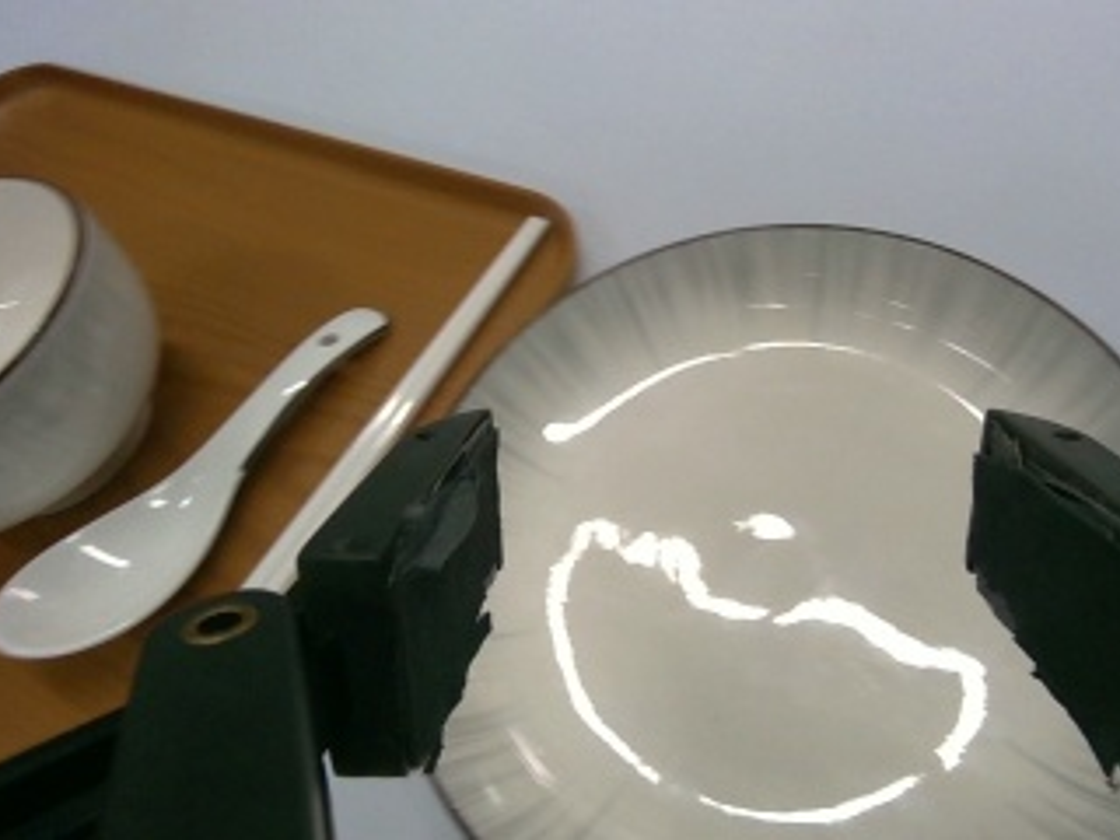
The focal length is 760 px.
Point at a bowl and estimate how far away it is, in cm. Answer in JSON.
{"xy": [47, 355], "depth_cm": 19.4}
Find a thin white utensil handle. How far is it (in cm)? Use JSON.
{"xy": [530, 232], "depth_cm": 26.9}
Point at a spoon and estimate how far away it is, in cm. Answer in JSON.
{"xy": [113, 568], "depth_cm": 21.1}
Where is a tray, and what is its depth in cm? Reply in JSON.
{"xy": [281, 225], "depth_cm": 30.1}
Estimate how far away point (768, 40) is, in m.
0.32
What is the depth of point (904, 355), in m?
0.21
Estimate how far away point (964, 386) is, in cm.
20.4
